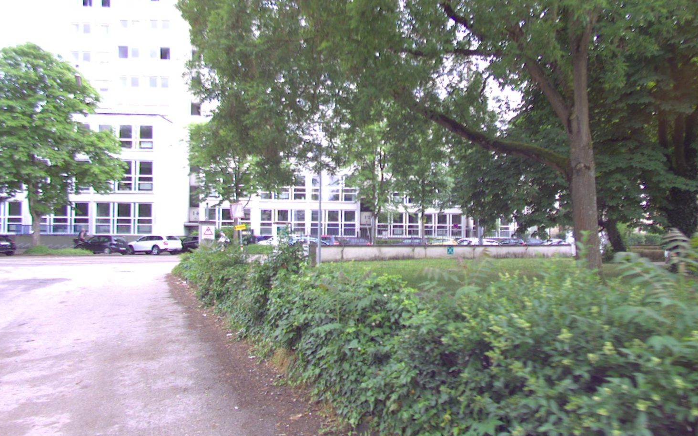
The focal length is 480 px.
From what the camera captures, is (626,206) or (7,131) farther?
(7,131)

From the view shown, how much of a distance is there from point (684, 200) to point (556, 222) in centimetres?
379

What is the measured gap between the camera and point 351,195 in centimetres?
5224

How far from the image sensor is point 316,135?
15240mm

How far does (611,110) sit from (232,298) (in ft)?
39.5

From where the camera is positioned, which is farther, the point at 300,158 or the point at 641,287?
the point at 300,158

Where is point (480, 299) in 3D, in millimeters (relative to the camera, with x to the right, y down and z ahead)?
(2503, 1493, 8824)

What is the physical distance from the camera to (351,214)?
2054 inches

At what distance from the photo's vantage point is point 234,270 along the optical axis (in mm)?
9122

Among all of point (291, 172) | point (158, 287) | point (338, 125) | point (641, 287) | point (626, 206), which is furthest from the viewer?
point (338, 125)

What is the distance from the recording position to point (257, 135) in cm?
774

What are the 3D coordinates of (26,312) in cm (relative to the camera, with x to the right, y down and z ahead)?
(-624, 180, 969)

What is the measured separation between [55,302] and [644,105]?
16.3m

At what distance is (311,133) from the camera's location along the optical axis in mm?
15177

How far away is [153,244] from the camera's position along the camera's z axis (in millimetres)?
36116

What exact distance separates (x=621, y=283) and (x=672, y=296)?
160 cm

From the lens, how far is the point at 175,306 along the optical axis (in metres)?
9.96

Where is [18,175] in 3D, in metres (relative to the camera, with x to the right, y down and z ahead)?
(-21.91, -2.72, 33.33)

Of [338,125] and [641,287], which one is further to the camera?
[338,125]

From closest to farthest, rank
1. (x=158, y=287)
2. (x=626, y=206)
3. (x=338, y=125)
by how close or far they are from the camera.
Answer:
1. (x=626, y=206)
2. (x=158, y=287)
3. (x=338, y=125)

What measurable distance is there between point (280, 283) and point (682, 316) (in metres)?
5.91

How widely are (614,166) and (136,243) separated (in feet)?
112

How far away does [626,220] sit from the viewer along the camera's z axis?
12586 millimetres
